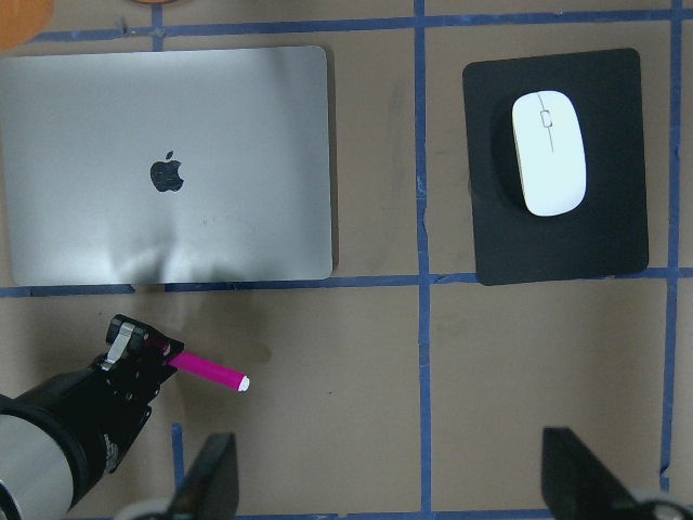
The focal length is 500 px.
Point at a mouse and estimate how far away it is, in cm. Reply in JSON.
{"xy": [549, 148], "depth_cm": 44.7}
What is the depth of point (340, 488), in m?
0.505
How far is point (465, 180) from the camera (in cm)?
47.6
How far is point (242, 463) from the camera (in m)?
0.504
